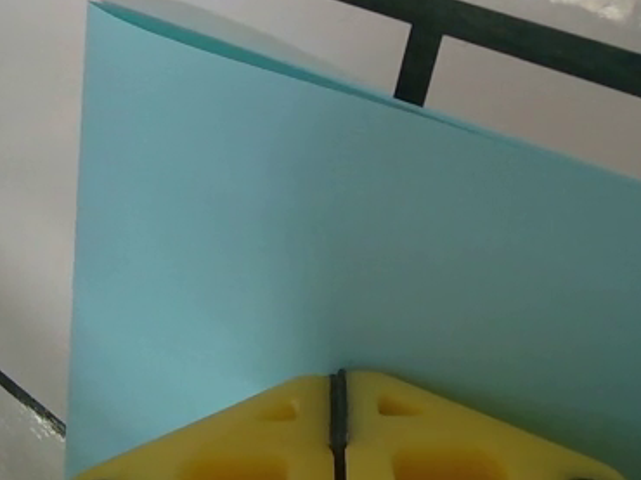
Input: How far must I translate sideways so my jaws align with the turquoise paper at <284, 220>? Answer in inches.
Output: 0.3 to the left
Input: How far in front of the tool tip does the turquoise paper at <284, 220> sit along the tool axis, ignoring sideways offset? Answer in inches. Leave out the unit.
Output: 0.5
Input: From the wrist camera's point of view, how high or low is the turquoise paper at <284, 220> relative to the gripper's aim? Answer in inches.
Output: 0.9 up
